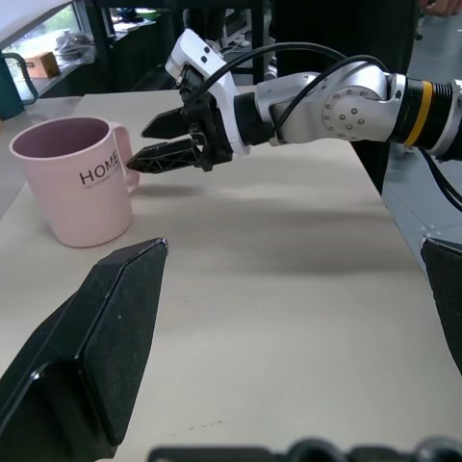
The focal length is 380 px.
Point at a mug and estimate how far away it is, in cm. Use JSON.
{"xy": [72, 158], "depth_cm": 29.3}
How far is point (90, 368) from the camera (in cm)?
6.0
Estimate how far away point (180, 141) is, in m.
0.38
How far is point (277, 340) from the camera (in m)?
0.28
